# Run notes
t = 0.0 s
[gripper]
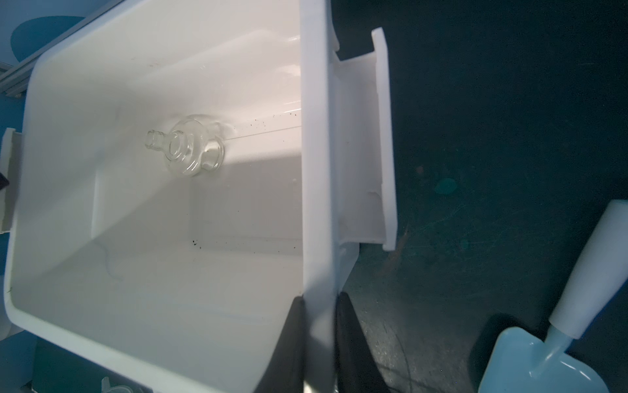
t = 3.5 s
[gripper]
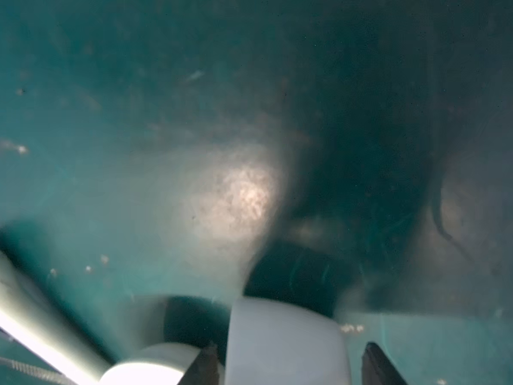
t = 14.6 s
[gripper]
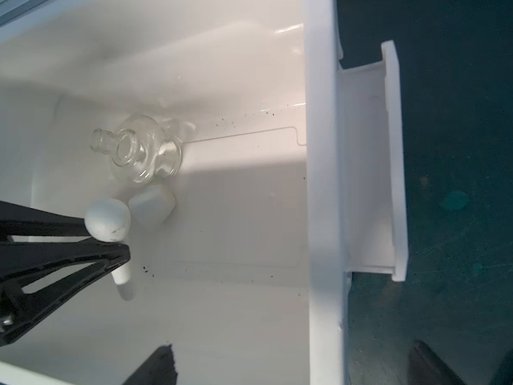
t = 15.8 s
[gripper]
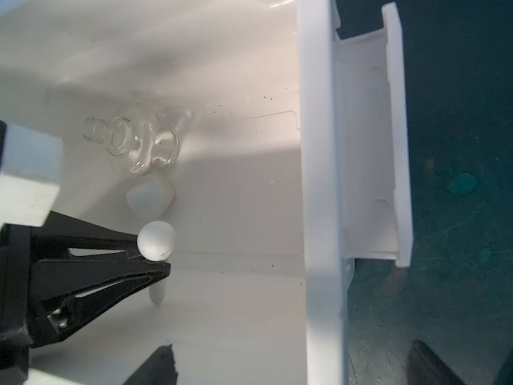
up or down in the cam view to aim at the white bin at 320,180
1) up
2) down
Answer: 1)
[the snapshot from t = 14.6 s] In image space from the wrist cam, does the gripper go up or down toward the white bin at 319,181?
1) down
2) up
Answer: 2)
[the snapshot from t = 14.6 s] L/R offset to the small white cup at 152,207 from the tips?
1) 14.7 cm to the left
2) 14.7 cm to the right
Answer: 1)
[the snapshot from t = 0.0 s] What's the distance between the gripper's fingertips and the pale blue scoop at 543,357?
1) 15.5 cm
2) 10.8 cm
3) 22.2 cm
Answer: 3)
